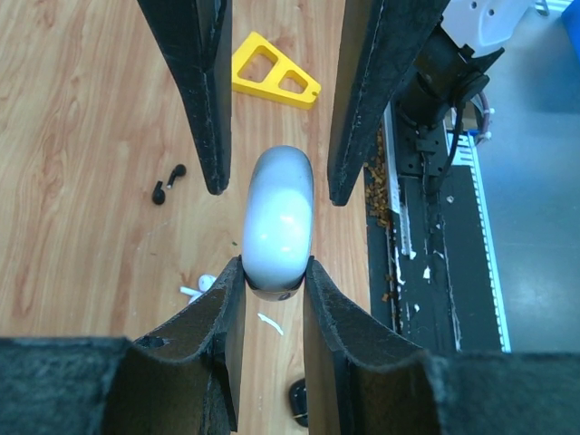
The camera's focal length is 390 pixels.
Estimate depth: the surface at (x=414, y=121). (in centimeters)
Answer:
About 52.5cm
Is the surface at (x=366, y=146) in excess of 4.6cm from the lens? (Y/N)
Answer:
Y
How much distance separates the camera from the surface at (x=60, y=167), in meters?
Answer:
About 0.437m
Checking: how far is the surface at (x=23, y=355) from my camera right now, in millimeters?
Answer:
About 33mm
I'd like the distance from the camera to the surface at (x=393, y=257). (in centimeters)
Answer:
About 47.0cm
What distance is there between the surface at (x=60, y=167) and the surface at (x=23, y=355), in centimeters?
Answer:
About 47.4cm
